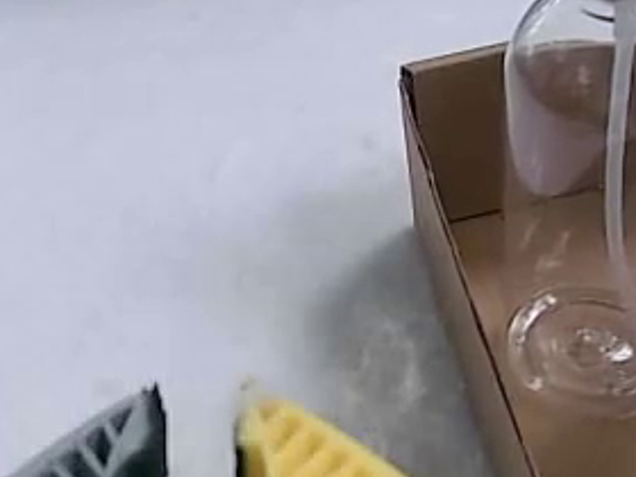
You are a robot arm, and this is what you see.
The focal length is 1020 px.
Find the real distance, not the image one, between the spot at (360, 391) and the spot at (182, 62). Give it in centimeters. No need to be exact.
20
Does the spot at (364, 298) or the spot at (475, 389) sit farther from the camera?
spot at (364, 298)
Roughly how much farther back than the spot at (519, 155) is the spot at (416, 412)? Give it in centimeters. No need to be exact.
5
